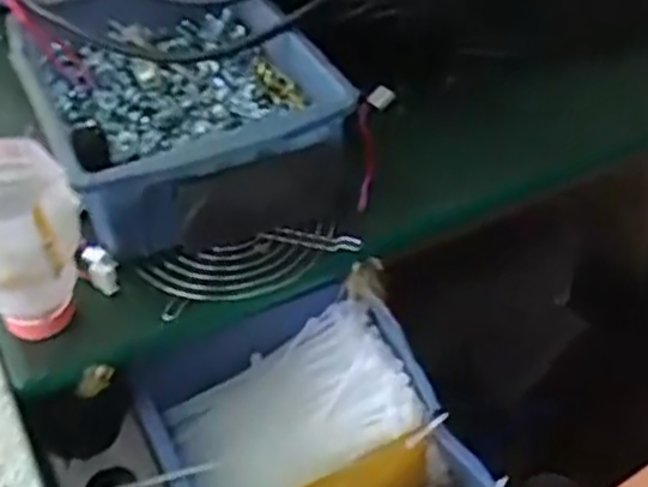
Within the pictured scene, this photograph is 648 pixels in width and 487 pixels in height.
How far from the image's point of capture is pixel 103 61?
0.61 m

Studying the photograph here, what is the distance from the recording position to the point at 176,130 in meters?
0.55

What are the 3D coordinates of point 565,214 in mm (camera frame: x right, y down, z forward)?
(241, -29, 833)

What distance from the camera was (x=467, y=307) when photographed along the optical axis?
89.7 cm

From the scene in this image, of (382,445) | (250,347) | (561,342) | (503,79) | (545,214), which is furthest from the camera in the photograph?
(561,342)

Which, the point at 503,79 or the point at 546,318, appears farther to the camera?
the point at 546,318

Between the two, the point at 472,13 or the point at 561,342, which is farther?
the point at 561,342

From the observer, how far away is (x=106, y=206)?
1.585ft

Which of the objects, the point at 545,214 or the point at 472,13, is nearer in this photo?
the point at 472,13

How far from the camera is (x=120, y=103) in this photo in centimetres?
56.6

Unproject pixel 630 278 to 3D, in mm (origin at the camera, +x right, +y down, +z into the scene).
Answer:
(332, 38, 906)

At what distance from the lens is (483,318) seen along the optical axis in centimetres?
90.7

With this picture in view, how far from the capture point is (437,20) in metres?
0.65

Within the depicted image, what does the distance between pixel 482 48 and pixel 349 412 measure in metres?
0.33

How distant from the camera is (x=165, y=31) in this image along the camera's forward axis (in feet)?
2.20

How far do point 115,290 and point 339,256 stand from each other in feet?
0.45

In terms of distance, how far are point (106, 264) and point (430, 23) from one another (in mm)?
326

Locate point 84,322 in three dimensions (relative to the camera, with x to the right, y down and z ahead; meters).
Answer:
(-0.142, 0.047, 0.491)

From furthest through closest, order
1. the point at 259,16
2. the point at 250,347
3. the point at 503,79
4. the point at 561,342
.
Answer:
the point at 561,342, the point at 503,79, the point at 259,16, the point at 250,347

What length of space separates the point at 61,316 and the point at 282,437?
15.0cm

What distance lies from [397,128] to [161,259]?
221mm

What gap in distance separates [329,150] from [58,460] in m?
0.24

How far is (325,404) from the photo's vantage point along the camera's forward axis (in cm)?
51.1
